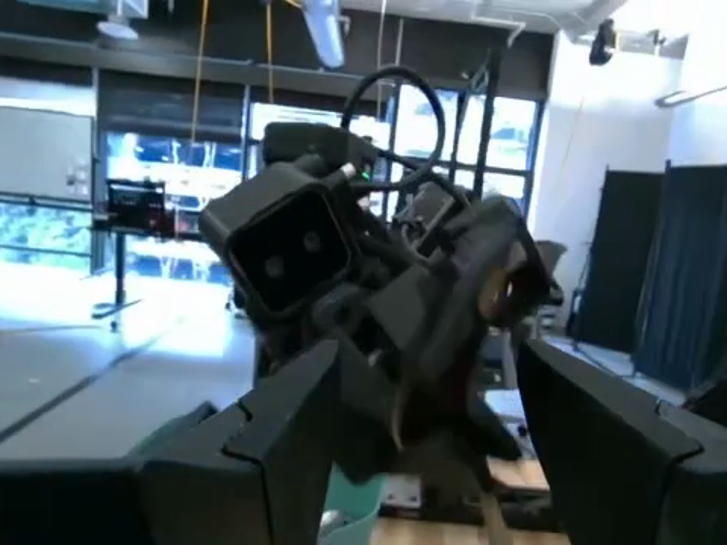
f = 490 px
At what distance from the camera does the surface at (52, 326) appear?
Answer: 3.92 meters
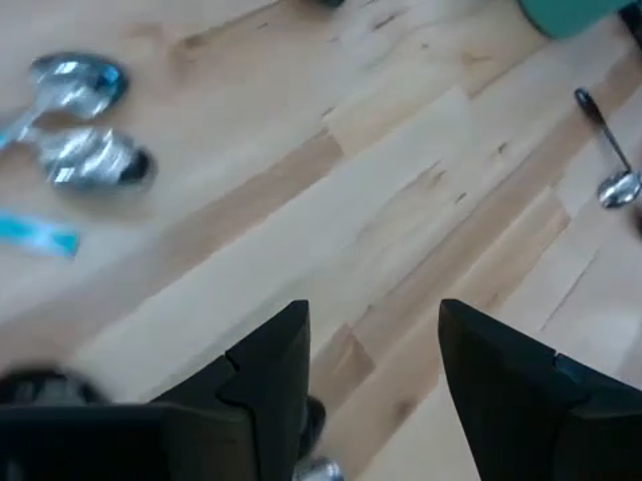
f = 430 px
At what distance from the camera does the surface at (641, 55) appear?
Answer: 0.54 meters
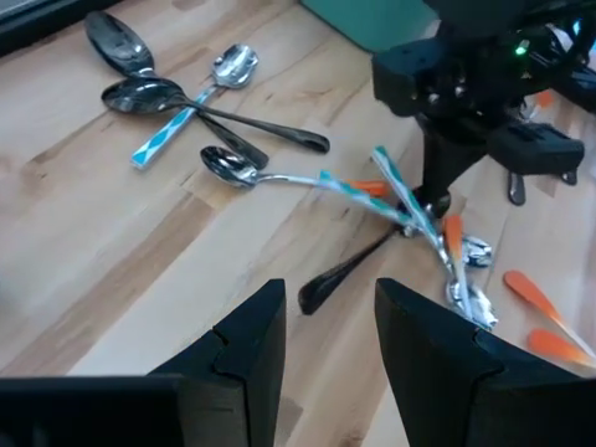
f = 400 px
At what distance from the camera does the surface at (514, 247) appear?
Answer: 0.39 meters
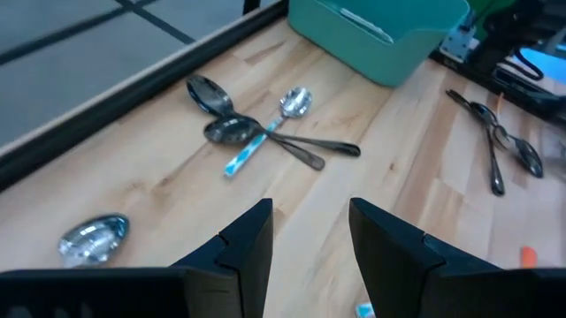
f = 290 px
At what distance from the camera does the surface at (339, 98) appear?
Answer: 0.44 meters
